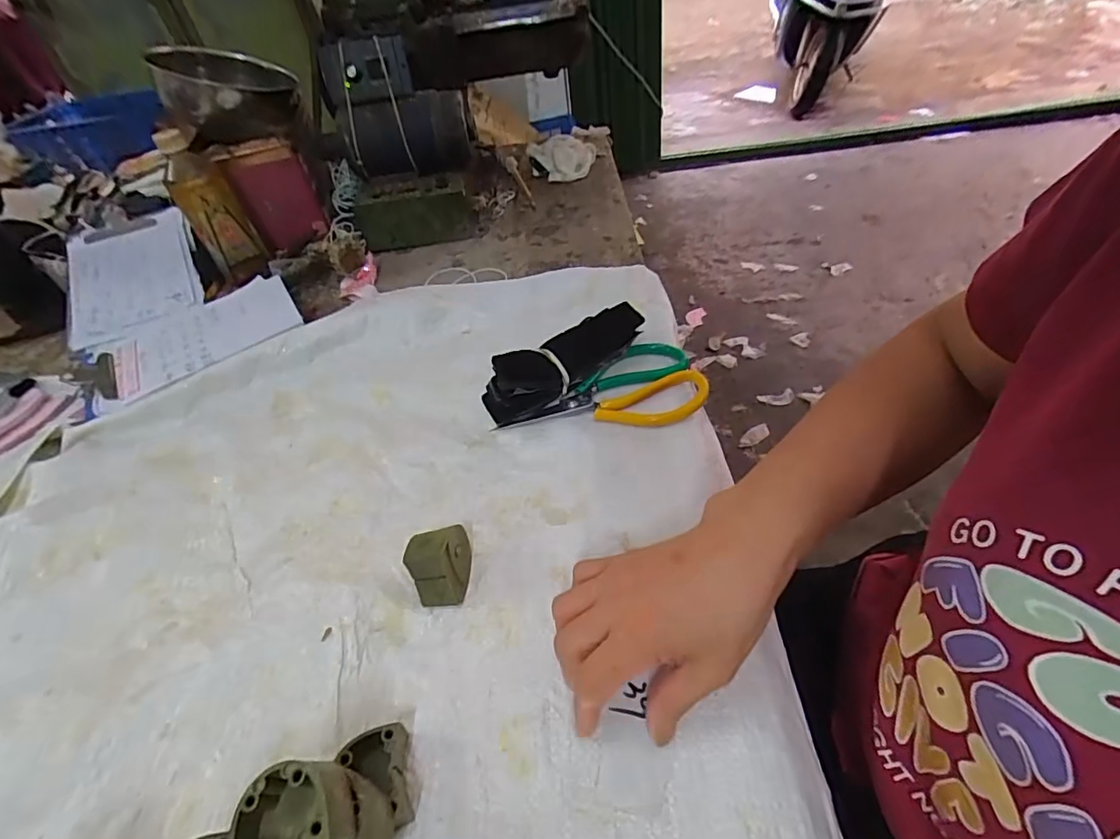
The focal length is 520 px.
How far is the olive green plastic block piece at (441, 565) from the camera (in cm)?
36.2
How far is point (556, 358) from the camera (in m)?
0.466
